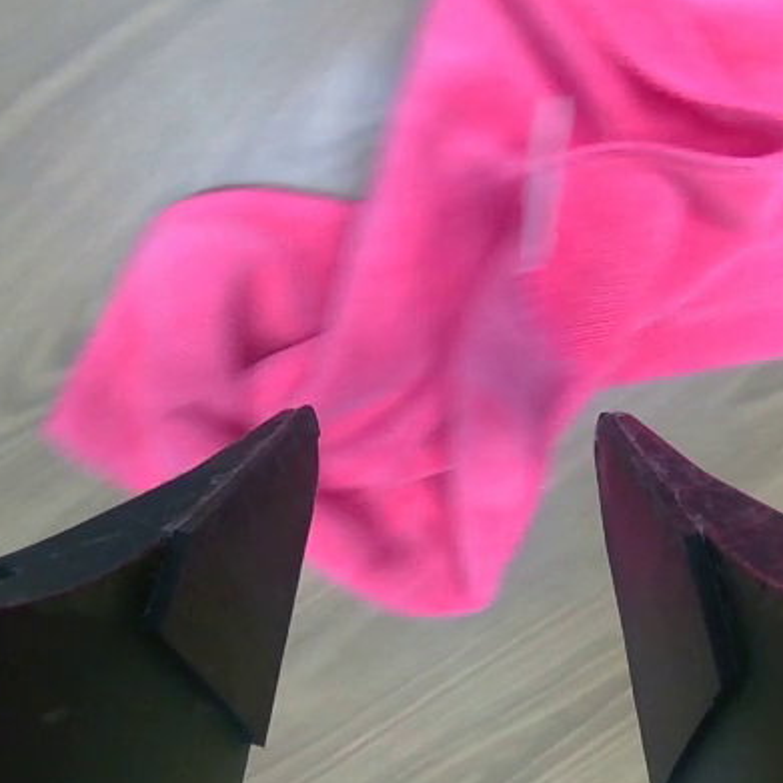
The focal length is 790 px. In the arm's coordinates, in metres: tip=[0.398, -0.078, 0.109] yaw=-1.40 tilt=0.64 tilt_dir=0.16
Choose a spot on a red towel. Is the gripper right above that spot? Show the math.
Red towel: pixel (745, 103)
Going straight down, the gripper lands at: (462, 338)
Gap right in the picture: about 0.081 m
Gap up in the picture: about 0.063 m
Picture right, in the arm's axes = (cos(yaw), sin(yaw)) = (cos(-1.40), sin(-1.40)) = (0.170, -0.985)
Picture up, in the arm's axes = (-sin(yaw), cos(yaw)) = (0.985, 0.170)
Move = gap right * picture right + gap up * picture up = 0.081 * (0.170, -0.985) + 0.063 * (0.985, 0.170) = (0.076, -0.069) m
Goal = tip + move = (0.398, -0.078) + (0.076, -0.069) = (0.474, -0.147) m
Length of the move = sqrt(0.076^2 + (-0.069)^2) = 0.103 m
Lined up (within 0.02 m)? 0.103 >= 0.02, so no
